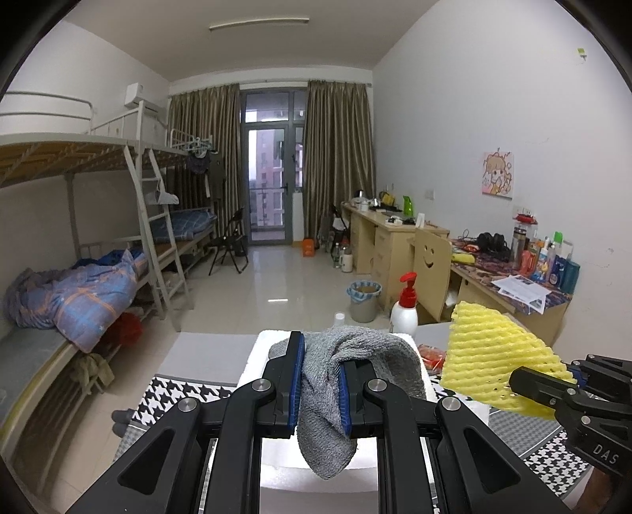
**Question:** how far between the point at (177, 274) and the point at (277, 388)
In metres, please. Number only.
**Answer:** 2.33

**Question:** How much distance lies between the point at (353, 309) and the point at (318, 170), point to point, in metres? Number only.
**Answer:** 2.48

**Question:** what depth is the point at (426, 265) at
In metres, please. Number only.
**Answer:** 1.23

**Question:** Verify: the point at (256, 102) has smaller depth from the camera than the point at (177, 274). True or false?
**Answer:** False

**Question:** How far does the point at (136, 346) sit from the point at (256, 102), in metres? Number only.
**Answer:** 3.81

